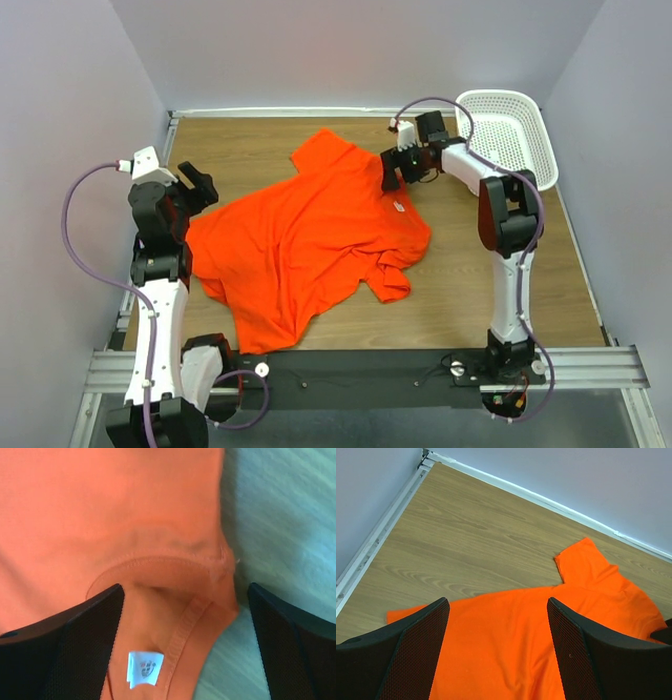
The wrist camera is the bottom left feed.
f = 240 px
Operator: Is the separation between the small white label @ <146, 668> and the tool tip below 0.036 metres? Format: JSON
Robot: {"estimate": false}
